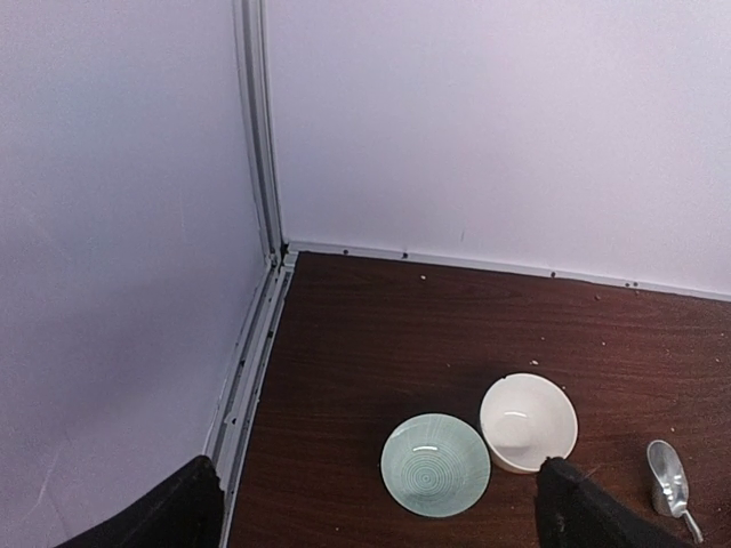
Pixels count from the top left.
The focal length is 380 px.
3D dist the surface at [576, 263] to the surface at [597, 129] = 26 cm
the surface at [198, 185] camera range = 37 cm
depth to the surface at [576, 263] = 63 cm
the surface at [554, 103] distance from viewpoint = 44 cm
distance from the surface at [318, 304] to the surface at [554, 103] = 44 cm
